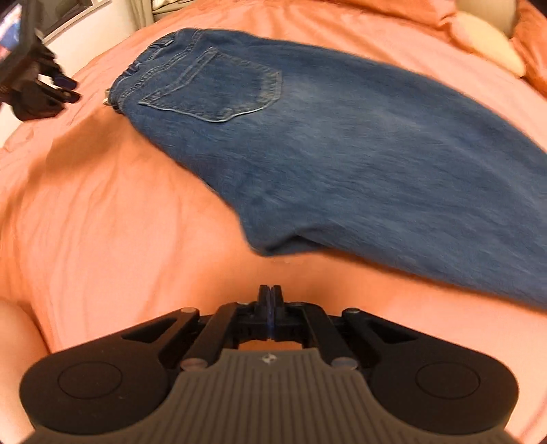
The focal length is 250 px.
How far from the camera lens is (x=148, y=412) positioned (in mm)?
38

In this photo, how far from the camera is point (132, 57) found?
37.2cm

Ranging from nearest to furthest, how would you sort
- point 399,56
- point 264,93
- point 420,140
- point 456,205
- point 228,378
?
point 228,378
point 456,205
point 420,140
point 264,93
point 399,56

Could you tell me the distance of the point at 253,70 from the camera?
24.1cm

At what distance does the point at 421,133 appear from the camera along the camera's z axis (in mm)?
182

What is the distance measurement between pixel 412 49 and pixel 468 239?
0.34m

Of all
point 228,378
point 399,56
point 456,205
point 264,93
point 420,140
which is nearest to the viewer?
point 228,378

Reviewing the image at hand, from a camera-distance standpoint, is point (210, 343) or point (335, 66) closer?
point (210, 343)

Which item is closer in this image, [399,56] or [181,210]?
[181,210]

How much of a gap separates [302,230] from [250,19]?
19.58 inches

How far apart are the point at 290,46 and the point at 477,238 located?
303 millimetres

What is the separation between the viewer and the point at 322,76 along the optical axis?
22.7cm

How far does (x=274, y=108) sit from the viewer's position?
0.20 meters

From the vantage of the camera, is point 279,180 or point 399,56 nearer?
point 279,180

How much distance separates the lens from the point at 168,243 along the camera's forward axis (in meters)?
0.20

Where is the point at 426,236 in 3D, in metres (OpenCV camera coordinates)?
(0.100, 0.004, 0.145)

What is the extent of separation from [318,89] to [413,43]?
27.6 centimetres

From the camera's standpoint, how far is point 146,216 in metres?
0.22

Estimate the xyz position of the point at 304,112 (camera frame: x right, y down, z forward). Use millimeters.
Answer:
(26, -102, 200)

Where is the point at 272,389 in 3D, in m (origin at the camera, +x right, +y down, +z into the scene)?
(0.000, 0.034, 0.048)

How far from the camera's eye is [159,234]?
8.24 inches

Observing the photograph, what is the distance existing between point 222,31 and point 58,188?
32.1cm

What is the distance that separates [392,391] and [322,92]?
0.780 ft
